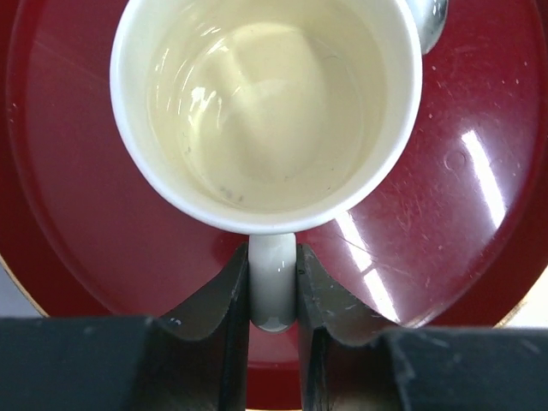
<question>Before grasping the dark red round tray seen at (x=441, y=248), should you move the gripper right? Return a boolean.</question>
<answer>true</answer>
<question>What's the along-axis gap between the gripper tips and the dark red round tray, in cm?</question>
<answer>2.5 centimetres</answer>
